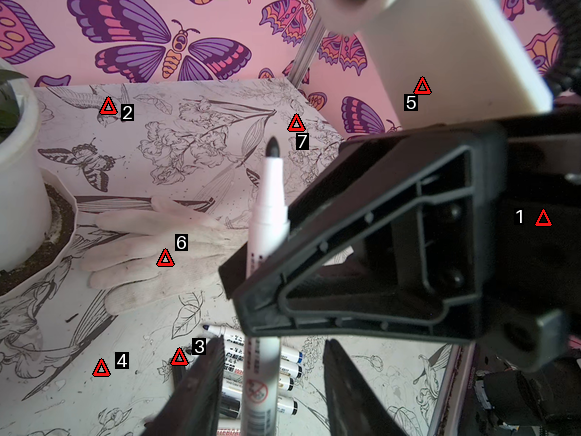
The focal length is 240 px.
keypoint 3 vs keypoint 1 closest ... keypoint 1
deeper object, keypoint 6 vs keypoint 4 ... keypoint 6
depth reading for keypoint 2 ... 383 mm
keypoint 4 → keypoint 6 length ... 116 mm
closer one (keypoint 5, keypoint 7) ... keypoint 5
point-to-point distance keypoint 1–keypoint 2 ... 516 mm
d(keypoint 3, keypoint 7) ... 545 mm
